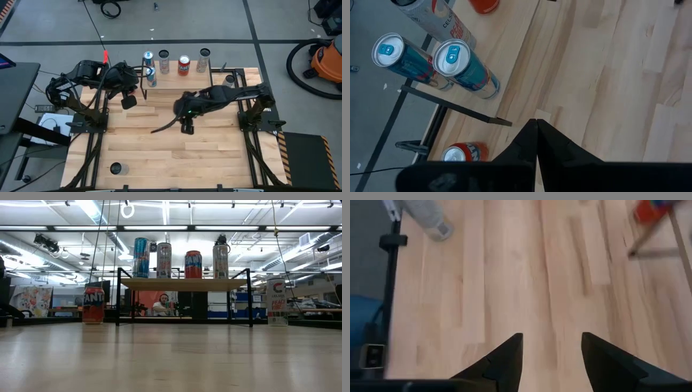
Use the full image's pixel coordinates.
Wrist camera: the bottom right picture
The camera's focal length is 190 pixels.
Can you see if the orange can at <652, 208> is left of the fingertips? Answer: no
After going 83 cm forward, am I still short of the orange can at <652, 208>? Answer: no
